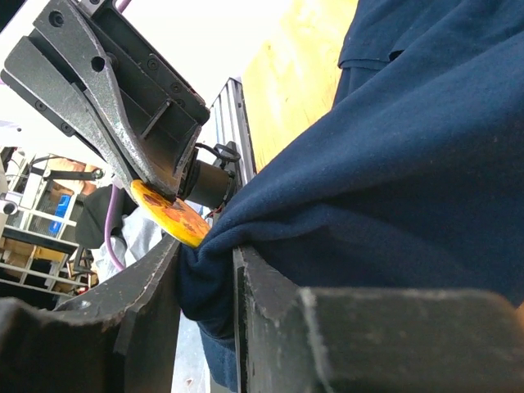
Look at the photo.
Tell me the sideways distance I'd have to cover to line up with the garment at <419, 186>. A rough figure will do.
9 centimetres right
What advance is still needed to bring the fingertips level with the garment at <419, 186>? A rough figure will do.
2 centimetres
